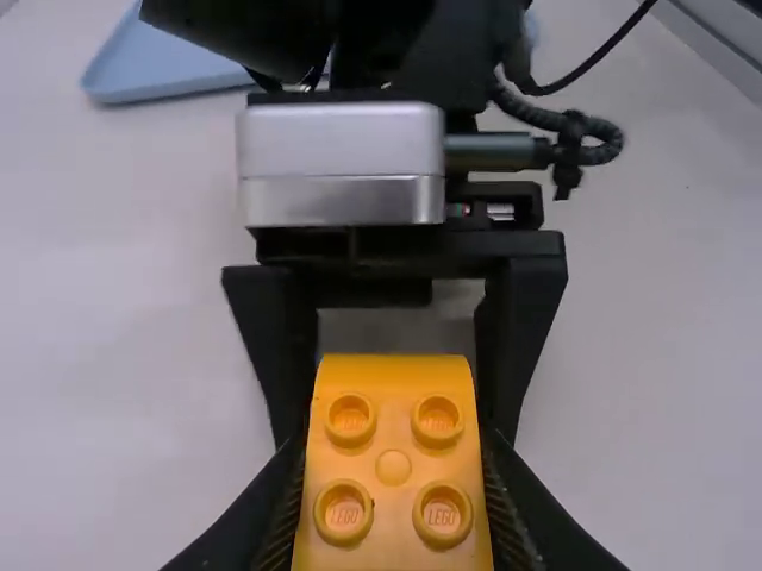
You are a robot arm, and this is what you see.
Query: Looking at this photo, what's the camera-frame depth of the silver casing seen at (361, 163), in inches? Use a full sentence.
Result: The silver casing seen at (361, 163) appears at a camera distance of 3.6 in.
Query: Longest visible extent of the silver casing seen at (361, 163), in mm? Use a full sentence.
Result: The object referred to as the silver casing seen at (361, 163) is roughly 41 mm long.
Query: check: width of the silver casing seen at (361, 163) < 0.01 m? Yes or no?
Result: No.
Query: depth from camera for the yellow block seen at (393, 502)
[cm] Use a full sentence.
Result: The yellow block seen at (393, 502) sits 7.9 cm from the camera.
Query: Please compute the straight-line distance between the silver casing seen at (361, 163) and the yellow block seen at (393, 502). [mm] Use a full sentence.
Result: The distance of the silver casing seen at (361, 163) from the yellow block seen at (393, 502) is about 62 mm.
